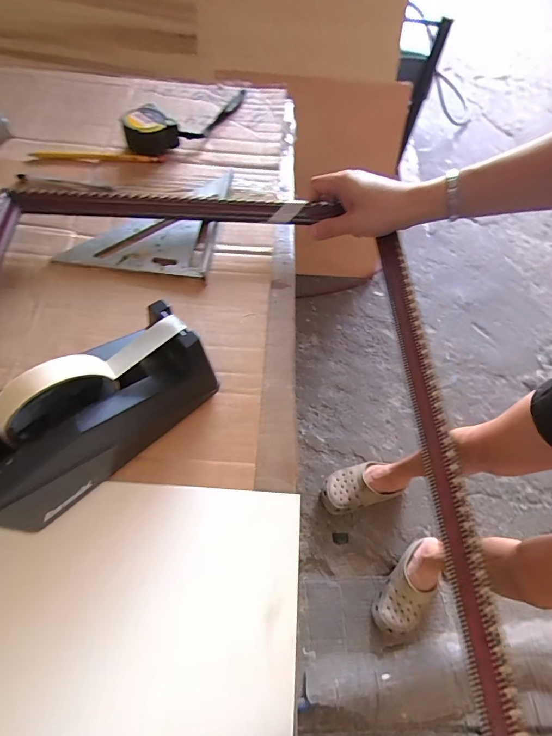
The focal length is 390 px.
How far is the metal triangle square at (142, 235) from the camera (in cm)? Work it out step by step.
Opposite edges: (52, 261), (233, 176)
Real size ~ 25.2 cm
Size in the image = sqrt((233 - 52)**2 + (261 - 176)**2) = 200 px
Depth = focal length * real size / size in the image = 390 * 25.2 / 200 = 49.1 cm
